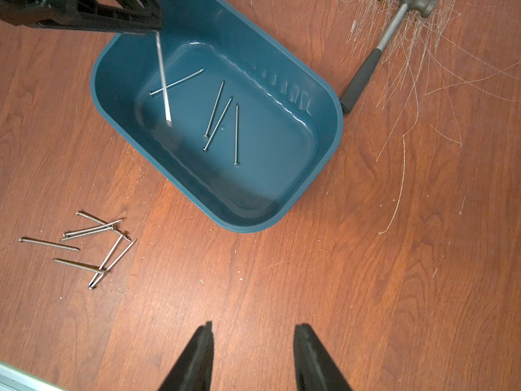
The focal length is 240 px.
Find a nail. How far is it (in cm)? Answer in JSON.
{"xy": [23, 239], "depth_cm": 28.3}
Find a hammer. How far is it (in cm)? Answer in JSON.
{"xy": [356, 83], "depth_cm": 27.7}
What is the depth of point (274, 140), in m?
0.280
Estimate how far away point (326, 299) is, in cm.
26.4
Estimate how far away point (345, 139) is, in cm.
28.1
